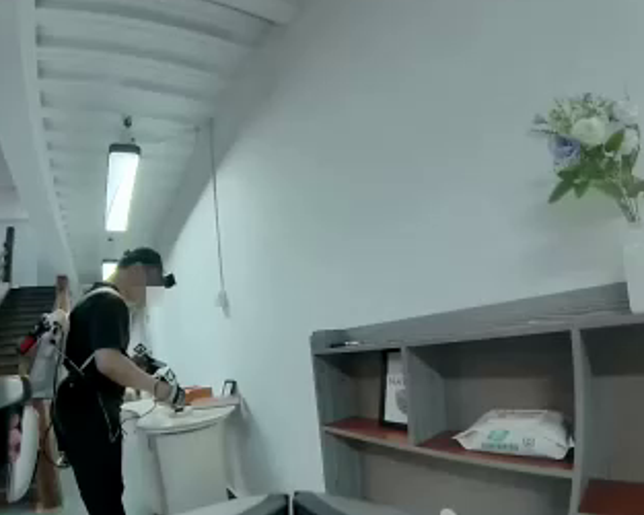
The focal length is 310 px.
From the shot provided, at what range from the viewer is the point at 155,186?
267.8 centimetres

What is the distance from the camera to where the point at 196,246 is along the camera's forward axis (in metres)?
2.210

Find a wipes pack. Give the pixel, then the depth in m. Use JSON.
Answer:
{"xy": [515, 433], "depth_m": 0.416}

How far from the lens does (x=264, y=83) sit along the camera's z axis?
1497 millimetres

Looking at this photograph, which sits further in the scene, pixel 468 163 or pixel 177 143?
pixel 177 143

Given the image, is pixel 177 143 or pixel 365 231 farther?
pixel 177 143

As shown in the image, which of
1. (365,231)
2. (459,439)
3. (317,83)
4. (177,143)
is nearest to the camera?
(459,439)

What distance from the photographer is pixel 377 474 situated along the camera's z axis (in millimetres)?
739

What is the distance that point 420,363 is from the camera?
610mm

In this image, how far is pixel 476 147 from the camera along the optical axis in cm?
65.9

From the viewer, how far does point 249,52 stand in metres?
1.679

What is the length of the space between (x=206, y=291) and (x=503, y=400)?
1.843 meters

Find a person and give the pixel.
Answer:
(108,392)

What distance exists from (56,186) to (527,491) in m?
3.379

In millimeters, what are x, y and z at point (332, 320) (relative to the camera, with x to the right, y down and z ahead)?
(35, 196, 971)

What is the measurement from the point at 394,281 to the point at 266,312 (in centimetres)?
69.2

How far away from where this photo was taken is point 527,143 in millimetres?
572

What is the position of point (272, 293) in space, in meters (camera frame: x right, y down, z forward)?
(-0.207, 0.148, 1.292)

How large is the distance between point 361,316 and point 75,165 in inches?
99.81
